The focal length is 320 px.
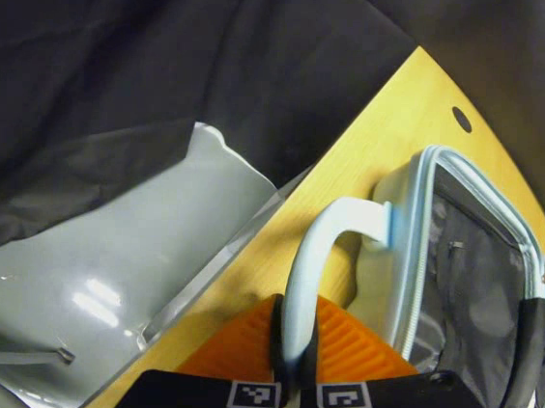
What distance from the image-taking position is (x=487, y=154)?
1.483 feet

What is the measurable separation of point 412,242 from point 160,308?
2.486 feet

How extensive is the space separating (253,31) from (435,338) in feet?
2.29

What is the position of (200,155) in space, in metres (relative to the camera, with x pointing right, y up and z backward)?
(-0.224, 0.165, -0.923)

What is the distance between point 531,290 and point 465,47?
504 mm

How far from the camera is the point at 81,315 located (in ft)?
2.10

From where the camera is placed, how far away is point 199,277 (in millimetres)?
819

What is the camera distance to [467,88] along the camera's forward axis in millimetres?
499

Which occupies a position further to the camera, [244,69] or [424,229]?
[244,69]

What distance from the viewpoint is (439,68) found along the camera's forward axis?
0.50 metres

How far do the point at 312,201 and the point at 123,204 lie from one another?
0.71 meters

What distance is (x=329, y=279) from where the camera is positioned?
7.59 inches

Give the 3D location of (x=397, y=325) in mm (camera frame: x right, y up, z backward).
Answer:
(59, -70, -133)

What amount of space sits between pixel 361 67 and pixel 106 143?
595 millimetres

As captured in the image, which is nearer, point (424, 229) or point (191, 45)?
point (424, 229)

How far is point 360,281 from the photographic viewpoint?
185mm

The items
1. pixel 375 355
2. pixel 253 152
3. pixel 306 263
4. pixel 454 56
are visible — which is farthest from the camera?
pixel 253 152

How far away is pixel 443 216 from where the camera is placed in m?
0.23

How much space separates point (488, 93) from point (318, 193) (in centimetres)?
52.5

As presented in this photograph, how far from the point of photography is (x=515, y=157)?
1.712 ft

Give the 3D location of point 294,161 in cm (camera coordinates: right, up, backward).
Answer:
(6.6, 14.7, -93.3)

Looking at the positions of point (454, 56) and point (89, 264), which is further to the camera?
point (89, 264)

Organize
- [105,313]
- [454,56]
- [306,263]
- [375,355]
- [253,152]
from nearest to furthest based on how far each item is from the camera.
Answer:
[375,355] → [306,263] → [454,56] → [105,313] → [253,152]
